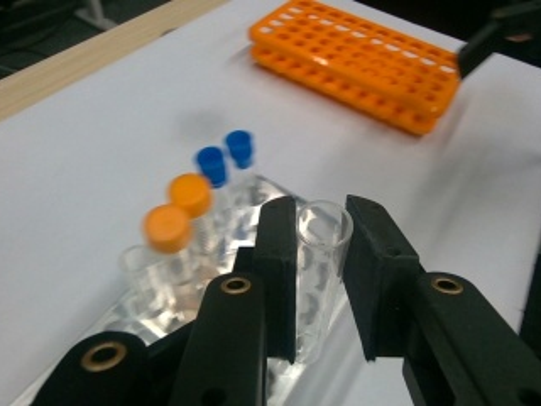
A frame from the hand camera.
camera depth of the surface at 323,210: 9.3cm
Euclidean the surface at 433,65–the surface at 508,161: 13.5cm
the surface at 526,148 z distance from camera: 40.4cm
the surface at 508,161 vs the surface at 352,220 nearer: The surface at 352,220
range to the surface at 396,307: 7.7cm
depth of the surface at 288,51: 41.4cm
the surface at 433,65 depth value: 40.8cm
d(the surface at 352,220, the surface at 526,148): 42.0cm
